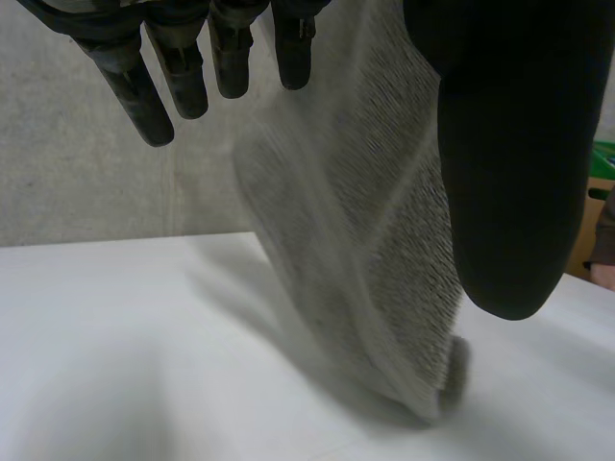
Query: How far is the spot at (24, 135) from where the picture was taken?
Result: 22.1 inches
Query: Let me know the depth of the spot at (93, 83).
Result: 23.0 inches
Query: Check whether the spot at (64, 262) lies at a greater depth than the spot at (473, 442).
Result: yes
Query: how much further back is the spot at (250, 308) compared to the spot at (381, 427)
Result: 6.8 inches
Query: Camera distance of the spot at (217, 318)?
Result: 17.5 inches
